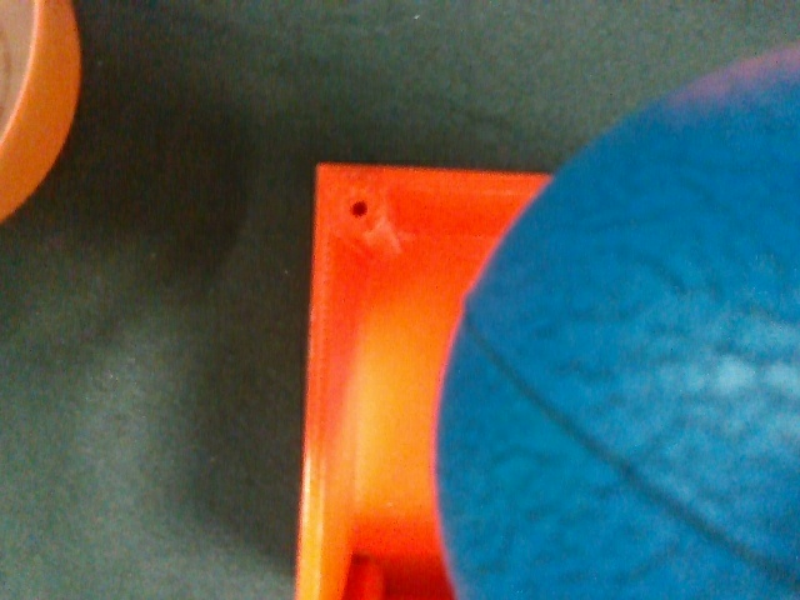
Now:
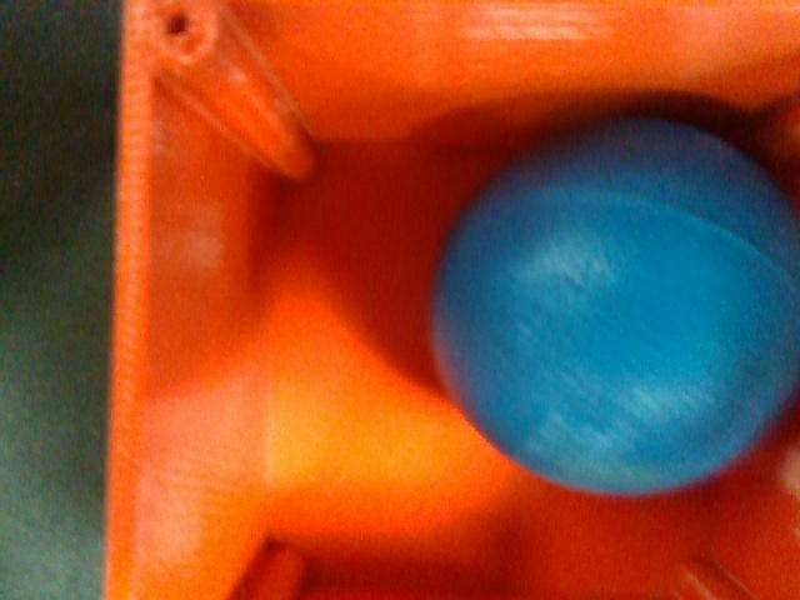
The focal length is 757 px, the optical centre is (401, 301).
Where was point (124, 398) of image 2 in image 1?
[309, 454]
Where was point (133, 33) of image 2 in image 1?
[328, 209]
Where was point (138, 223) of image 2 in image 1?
[321, 335]
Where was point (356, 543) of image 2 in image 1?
[425, 556]
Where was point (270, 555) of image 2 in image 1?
[358, 564]
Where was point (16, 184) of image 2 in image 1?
[159, 258]
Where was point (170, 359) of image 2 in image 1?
[328, 423]
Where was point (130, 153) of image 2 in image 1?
[319, 288]
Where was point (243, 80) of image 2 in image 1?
[387, 229]
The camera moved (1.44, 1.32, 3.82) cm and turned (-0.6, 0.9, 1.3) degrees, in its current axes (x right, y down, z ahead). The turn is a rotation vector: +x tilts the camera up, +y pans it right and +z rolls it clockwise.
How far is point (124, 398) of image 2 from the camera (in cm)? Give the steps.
Same point in image 1: (309, 454)
Lens distortion: small
With the camera's turn undone = (309, 454) rotated by (0.6, -0.9, -1.3) degrees = (301, 448)
Shift in x = 301 - 124 = 177 px
Pixels from centre = 301 - 401 = -100 px
Depth = (focal length · move right - pixels from centre · move ahead) / shift = (757 · 1.44 - (-100) · 3.82) / 177 = (1090.08 - (-382)) / 177 = 1472.08 / 177 = 8.3 cm
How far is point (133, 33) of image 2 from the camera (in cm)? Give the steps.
Same point in image 1: (328, 209)
Lens distortion: small
With the camera's turn undone = (328, 209) rotated by (0.6, -0.9, -1.3) degrees = (314, 203)
Shift in x = 314 - 133 = 181 px
Pixels from centre = 314 - 401 = -87 px
Depth = (focal length · move right - pixels from centre · move ahead) / shift = (757 · 1.44 - (-87) · 3.82) / 181 = (1090.08 - (-332.34)) / 181 = 1422.42 / 181 = 7.9 cm
